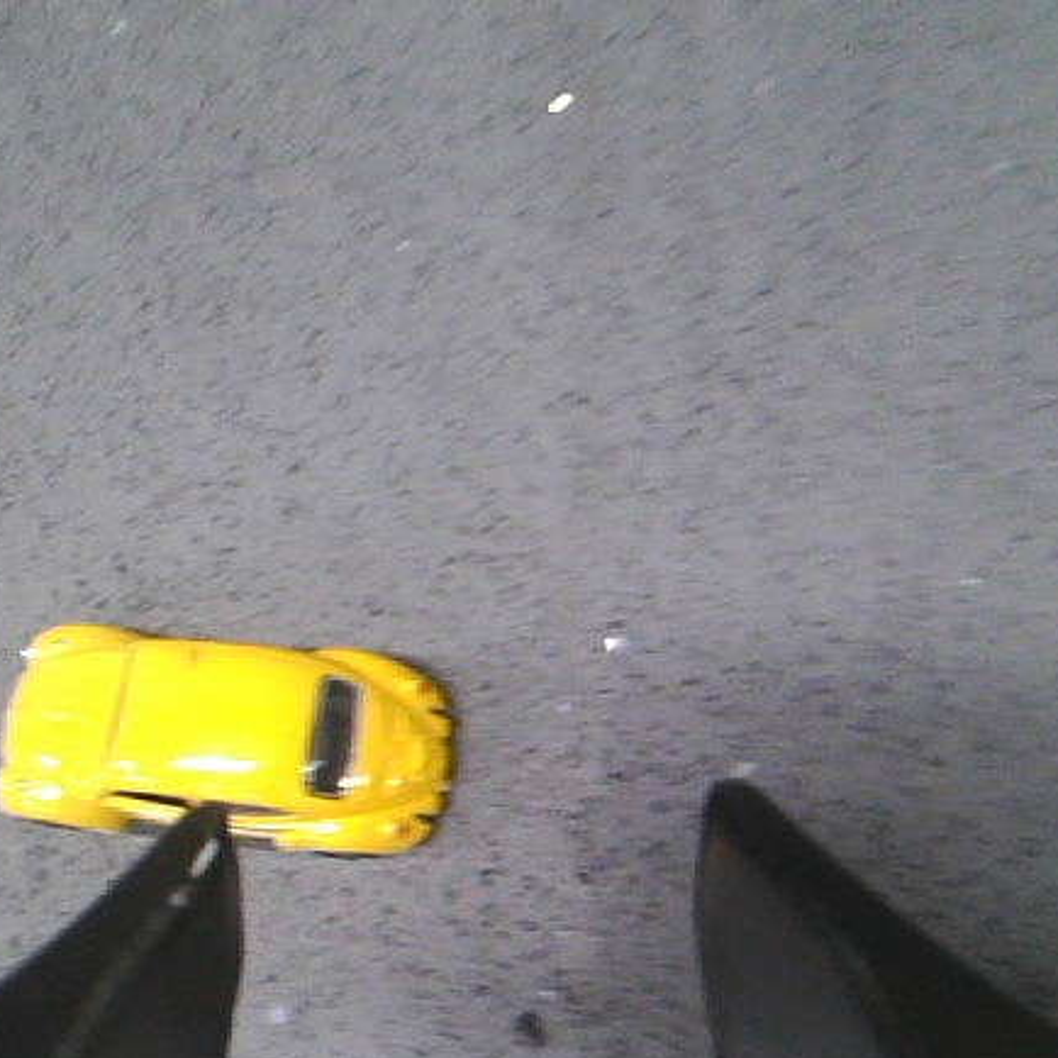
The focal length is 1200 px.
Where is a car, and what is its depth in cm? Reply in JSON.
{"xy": [320, 749], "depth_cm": 25.7}
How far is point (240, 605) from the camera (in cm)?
30.9
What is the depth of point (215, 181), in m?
0.36
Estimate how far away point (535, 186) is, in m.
0.34
